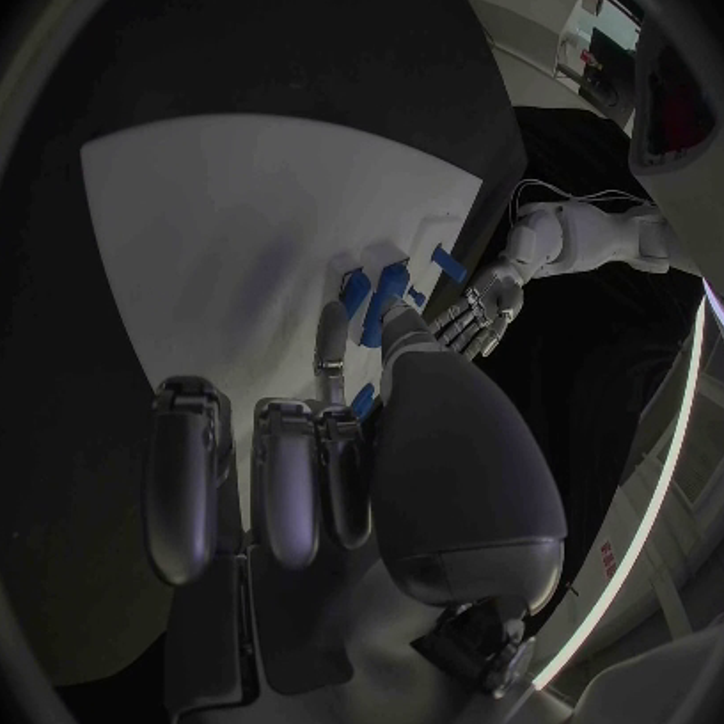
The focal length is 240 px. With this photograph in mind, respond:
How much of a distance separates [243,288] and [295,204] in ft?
0.130

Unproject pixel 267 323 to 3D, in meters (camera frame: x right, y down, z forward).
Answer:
(-0.055, -0.018, 0.132)

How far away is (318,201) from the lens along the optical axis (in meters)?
0.110

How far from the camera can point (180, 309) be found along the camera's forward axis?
0.269 ft

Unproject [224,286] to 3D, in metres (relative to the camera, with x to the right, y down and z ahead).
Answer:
(-0.062, -0.028, 0.096)

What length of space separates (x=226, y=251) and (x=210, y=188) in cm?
2.4

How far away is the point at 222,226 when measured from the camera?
0.259ft

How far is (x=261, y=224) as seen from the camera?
9.3cm

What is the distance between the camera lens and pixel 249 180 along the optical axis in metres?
0.076

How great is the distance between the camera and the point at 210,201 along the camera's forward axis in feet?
0.227

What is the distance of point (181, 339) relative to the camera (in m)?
0.090

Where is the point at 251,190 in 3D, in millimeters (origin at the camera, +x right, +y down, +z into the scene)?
(-43, -54, 80)

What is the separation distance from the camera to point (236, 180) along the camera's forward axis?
0.237 ft

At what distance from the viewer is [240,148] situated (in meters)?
0.066
